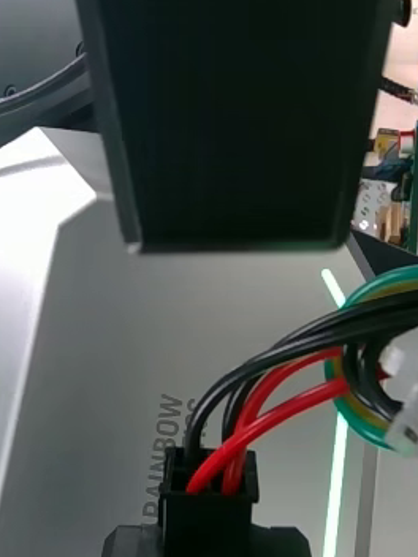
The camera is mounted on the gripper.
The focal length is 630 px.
**is the point at (67, 162) further away than 5.8 inches from cam
Reply YES or NO.**
YES.

**Give me the depth of the point at (54, 30). I need it in inches. Number only.**
11.2

**What depth does the camera see the point at (56, 421) at (inches)? Number only.**
7.8

